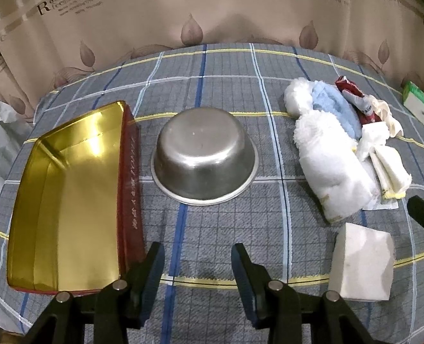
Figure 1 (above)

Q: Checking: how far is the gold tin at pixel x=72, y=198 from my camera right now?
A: 21.6 centimeters
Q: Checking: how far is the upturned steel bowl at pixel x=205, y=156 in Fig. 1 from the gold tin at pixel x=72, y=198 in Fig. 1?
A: 19.0 centimeters
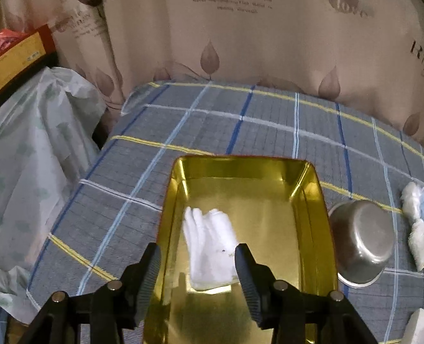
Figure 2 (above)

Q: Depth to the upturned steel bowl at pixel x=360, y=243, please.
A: 16.7 centimeters
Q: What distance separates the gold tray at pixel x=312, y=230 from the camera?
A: 20.6 centimeters
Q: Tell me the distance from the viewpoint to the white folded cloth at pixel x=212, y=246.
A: 18.1 centimeters
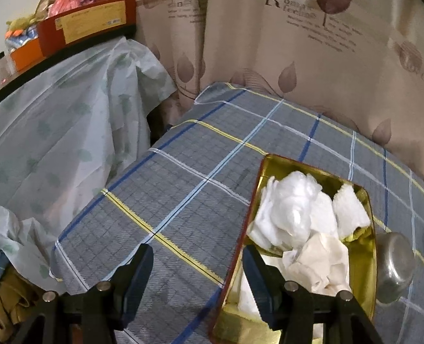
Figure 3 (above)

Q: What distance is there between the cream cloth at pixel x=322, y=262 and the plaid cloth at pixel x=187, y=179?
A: 21.0 centimeters
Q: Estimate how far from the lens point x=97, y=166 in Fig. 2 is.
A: 30.3 centimeters
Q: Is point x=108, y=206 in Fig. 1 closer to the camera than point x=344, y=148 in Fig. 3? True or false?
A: true
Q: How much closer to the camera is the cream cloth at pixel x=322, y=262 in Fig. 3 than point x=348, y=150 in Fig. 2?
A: 16.1 centimeters
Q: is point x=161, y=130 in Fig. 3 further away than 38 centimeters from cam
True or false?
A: true
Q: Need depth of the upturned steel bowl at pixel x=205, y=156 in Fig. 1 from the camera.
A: 18.5 centimeters
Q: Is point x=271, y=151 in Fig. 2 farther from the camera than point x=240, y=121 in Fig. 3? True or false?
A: false
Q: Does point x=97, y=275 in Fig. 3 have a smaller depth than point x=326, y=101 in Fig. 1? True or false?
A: true
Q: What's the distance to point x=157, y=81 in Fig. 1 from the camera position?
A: 34.2 centimeters
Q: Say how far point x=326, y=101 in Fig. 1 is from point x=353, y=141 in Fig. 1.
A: 9.1 centimeters
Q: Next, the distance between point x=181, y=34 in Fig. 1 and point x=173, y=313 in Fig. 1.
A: 52.0 centimeters
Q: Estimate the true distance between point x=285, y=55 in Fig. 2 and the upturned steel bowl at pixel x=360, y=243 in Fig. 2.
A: 38.9 centimeters
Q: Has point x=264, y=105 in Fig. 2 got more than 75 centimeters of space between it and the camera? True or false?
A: false
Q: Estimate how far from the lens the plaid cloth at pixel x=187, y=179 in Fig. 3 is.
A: 28.8 centimeters
